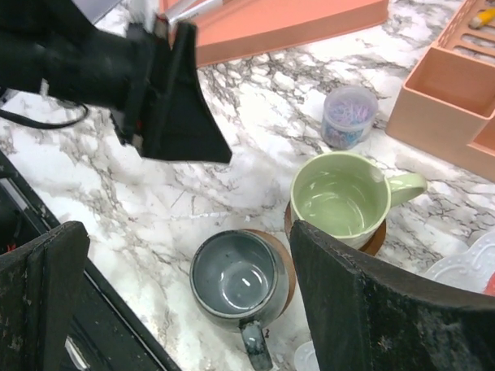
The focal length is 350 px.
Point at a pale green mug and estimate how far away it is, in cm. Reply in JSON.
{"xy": [345, 195], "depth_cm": 39.3}
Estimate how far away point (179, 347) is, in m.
0.39
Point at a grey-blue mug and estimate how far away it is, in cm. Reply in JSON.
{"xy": [239, 275], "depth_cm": 36.8}
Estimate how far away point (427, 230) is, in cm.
38.0
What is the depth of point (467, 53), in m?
0.45
